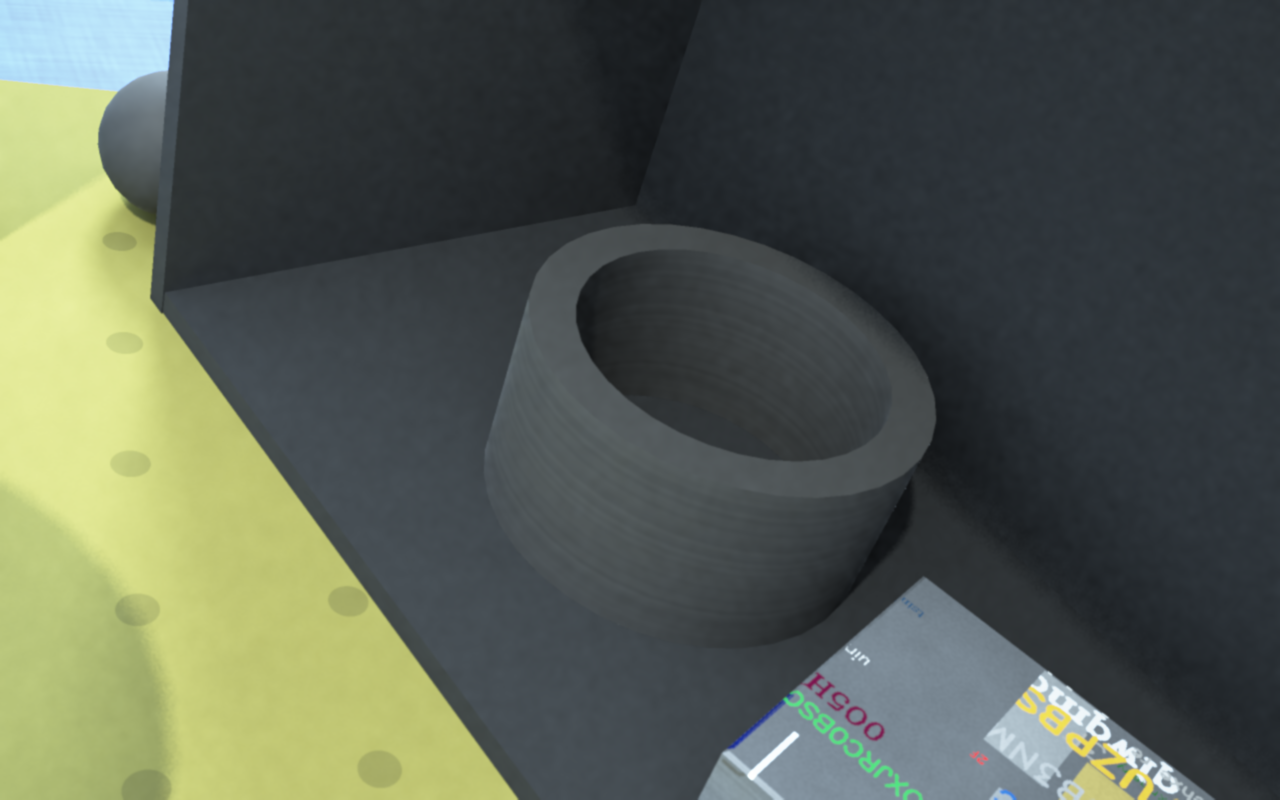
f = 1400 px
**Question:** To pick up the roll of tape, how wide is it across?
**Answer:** 3.6 inches

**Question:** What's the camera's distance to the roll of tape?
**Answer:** 11.3 inches

